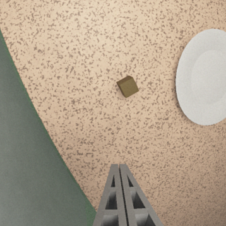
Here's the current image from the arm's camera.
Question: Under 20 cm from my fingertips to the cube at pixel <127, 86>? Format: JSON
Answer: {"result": false}

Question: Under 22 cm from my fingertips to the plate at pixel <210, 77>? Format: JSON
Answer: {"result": false}

